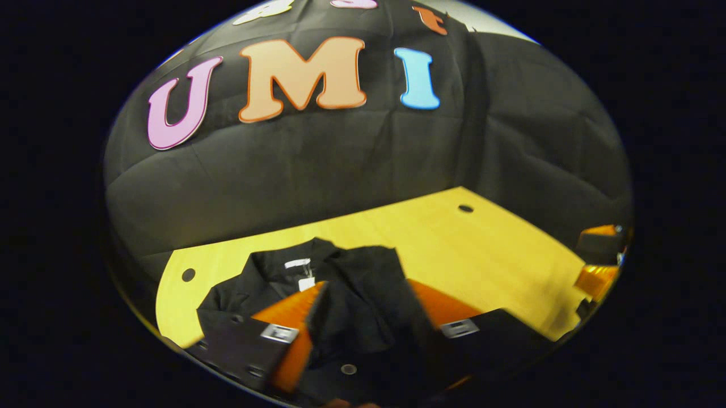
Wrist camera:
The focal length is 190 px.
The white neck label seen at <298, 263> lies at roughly 0.322 metres from the camera.
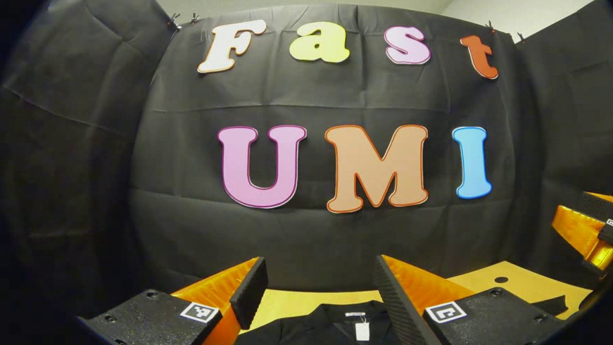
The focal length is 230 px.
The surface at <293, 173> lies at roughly 0.653 metres from the camera.
